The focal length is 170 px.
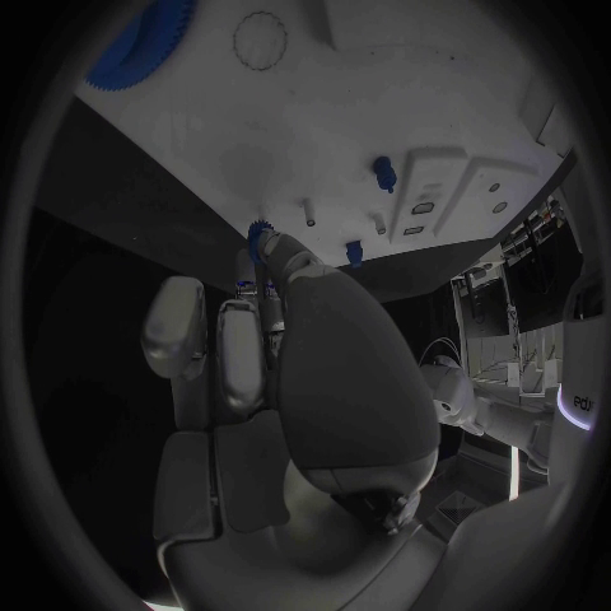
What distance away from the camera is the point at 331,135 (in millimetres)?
86

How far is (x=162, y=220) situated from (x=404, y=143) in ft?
0.695

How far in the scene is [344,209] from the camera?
0.152 m

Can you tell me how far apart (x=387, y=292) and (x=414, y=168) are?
0.427 metres

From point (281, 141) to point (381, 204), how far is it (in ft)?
0.349

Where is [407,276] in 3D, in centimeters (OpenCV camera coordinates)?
(25.6, -5.4, 36.3)

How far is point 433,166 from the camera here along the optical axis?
9.0 centimetres

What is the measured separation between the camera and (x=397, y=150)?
92mm

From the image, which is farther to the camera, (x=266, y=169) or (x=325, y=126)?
(x=266, y=169)

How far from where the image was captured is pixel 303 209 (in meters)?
0.149

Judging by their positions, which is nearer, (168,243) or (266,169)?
(266,169)

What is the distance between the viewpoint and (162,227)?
133 millimetres

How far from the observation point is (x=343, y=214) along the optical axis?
15.8 cm

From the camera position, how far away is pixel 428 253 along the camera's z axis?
0.829 ft

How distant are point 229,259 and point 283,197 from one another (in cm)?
12.0

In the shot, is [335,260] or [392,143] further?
[335,260]

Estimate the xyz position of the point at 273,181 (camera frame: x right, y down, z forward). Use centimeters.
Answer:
(-2.1, -7.5, 11.5)

